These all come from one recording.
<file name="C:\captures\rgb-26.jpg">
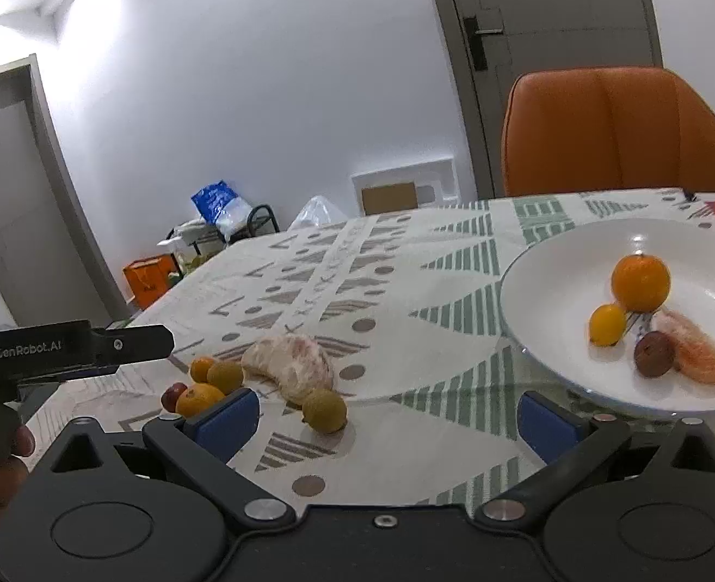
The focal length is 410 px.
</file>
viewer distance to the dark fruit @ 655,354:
17.4 cm
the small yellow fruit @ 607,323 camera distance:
20.8 cm
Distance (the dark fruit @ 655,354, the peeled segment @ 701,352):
2.8 cm
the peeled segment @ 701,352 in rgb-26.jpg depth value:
15.7 cm
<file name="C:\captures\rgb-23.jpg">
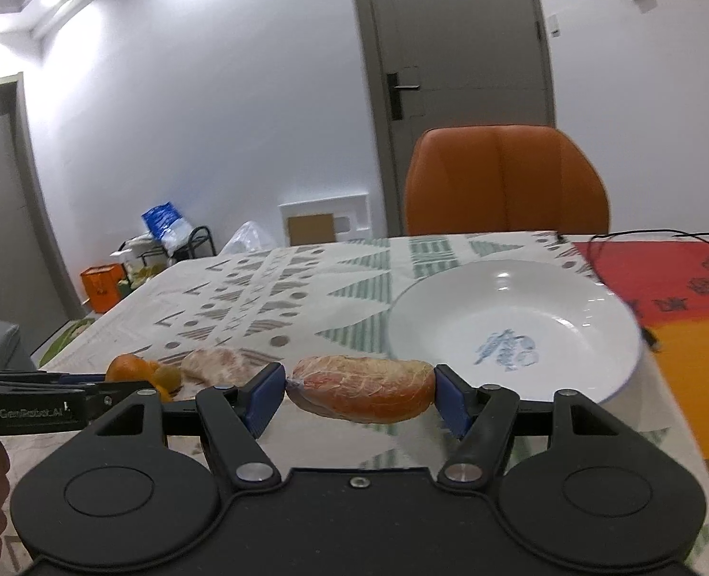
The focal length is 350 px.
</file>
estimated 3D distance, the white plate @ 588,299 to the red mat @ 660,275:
20.0 cm
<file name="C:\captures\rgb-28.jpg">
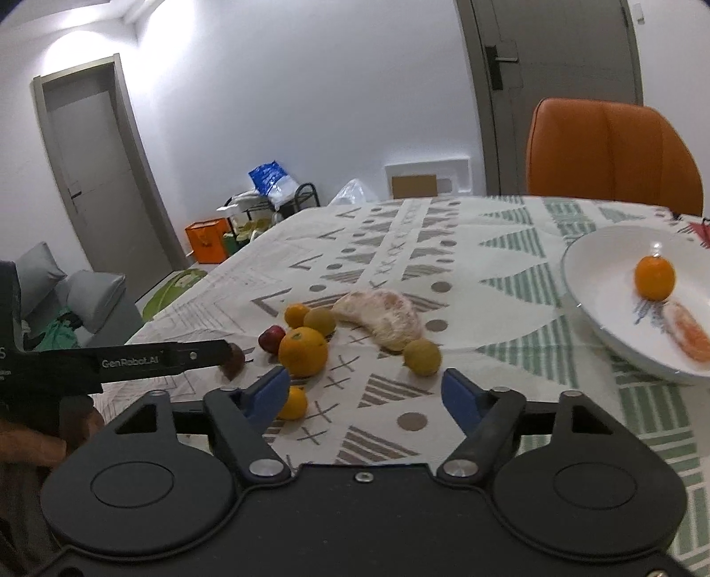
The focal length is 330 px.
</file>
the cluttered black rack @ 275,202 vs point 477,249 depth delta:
148.6 cm
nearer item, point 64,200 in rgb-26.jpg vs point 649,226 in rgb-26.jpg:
point 649,226 in rgb-26.jpg
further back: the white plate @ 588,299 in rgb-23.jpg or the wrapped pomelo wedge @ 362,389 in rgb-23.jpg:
the white plate
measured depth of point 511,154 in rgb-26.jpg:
61.1 cm
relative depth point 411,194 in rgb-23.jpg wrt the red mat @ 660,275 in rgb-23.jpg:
35.3 cm
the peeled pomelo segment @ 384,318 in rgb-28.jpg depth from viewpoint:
27.1 cm
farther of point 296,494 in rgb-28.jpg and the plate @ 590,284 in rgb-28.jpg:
the plate @ 590,284 in rgb-28.jpg
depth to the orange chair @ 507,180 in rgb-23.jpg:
72.9 cm
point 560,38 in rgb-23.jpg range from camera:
106.5 cm
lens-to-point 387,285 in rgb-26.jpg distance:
36.7 cm
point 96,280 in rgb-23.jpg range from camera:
208.0 cm
